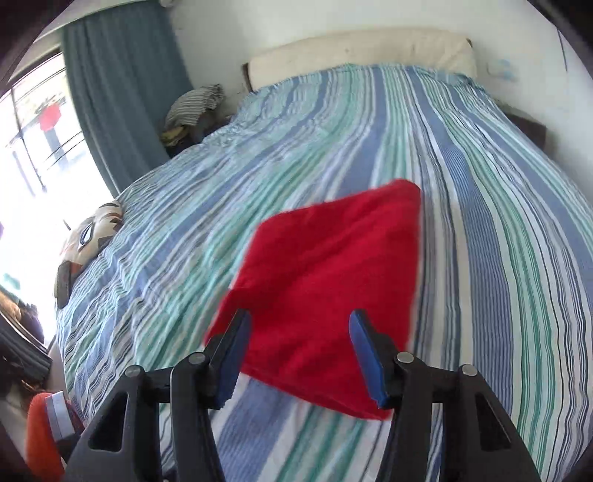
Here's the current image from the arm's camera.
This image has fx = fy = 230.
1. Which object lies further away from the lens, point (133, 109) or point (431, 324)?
point (133, 109)
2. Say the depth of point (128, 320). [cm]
27.7
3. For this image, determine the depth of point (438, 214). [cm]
25.9
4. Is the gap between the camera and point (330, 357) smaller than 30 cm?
yes
